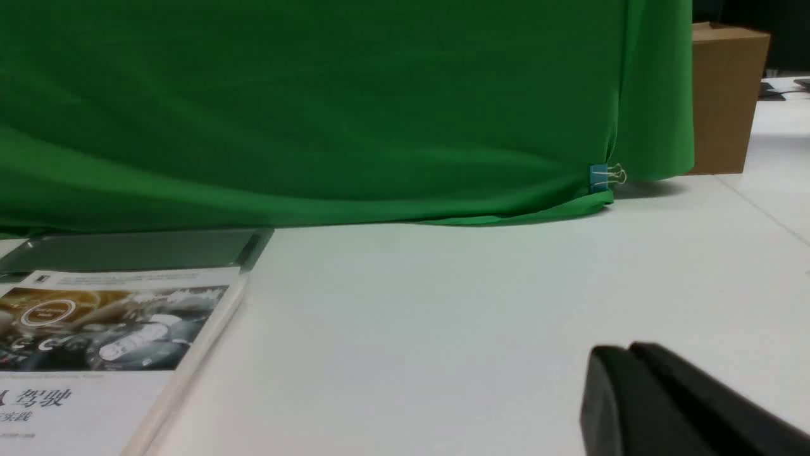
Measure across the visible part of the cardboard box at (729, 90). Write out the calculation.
True size ~ 16.2 cm
Endpoints: (727, 172), (731, 26)
Size in the image = sqrt((731 - 727)**2 + (172 - 26)**2) = 146 px
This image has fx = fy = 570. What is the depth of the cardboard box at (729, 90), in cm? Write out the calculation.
Depth = focal length * true size / size in the image = 570 * 16.2 / 146 = 63.2 cm
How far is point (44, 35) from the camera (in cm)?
57.2
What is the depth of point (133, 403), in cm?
35.8
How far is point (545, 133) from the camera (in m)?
0.586
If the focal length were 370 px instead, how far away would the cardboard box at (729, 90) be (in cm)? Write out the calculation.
Depth = focal length * true size / size in the image = 370 * 16.2 / 146 = 41.1 cm
